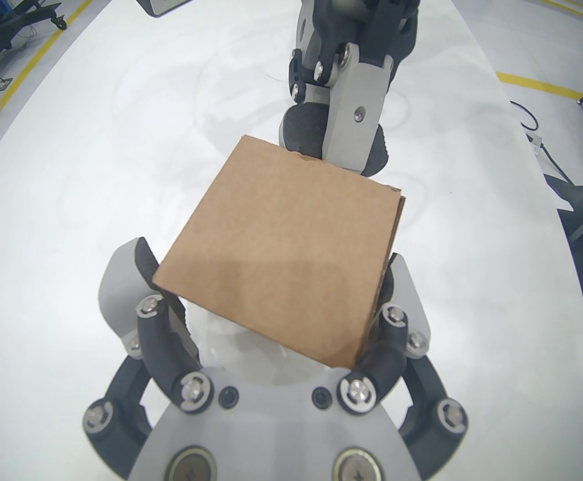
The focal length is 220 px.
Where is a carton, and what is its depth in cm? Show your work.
Location: (282, 254)
Endpoints: (195, 209), (380, 284)
Size in pixels = √((380 − 195)² + (284 − 209)²) = 200 px
Physical size ≈ 8.2 cm
Depth = focal length × physical size ÷ size in pixels = 220 × 8.2 ÷ 200 = 9.0 cm
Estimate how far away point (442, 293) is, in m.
0.16
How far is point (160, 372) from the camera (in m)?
0.06
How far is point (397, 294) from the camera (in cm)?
9.1
